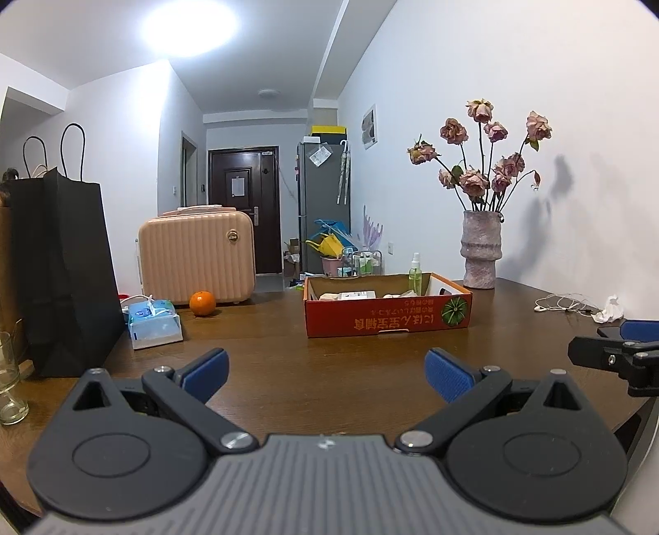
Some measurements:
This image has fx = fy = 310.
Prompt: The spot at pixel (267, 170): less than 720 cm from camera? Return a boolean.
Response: true

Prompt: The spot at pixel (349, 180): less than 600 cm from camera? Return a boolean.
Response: true

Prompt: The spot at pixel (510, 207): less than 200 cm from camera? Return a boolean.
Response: true

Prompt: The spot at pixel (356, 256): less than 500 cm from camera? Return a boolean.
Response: true

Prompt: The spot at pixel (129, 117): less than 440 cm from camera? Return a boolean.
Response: true

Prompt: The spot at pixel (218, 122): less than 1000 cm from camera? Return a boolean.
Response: true

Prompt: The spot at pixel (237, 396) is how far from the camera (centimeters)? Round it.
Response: 36

